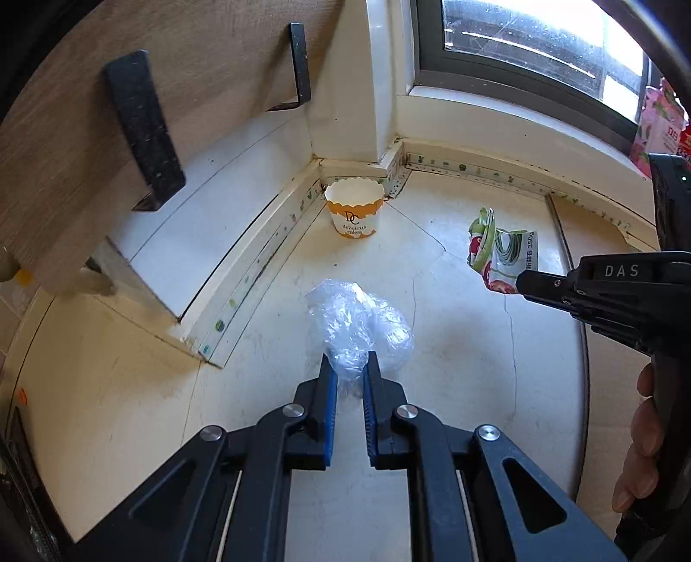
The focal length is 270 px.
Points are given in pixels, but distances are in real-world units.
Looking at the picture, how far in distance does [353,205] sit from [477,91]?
0.33 meters

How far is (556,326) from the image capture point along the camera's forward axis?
18.2cm

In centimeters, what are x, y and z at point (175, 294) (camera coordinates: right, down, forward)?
(-12.5, 0.1, 16.9)

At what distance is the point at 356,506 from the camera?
0.418ft

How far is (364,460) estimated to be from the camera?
14.7cm

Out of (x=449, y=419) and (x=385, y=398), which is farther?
(x=449, y=419)

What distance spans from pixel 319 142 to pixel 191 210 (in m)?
0.19

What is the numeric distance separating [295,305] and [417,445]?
0.18m

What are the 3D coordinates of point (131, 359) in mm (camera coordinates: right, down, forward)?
(-221, 69, 204)

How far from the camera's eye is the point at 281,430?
0.231ft

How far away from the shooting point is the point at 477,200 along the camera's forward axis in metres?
0.29

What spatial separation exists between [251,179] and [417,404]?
23.0cm

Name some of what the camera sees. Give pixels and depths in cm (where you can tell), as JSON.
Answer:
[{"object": "crumpled clear plastic bag", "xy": [357, 320]}, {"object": "white skirting strip", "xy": [259, 267], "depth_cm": 24.4}, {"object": "window", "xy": [540, 39]}]

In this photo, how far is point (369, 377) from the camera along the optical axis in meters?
0.10

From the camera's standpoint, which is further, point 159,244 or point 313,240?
point 313,240

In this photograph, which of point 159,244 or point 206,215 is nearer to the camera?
point 159,244

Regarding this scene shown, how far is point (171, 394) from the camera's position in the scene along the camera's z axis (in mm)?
182

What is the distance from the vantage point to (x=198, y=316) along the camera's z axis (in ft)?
0.60
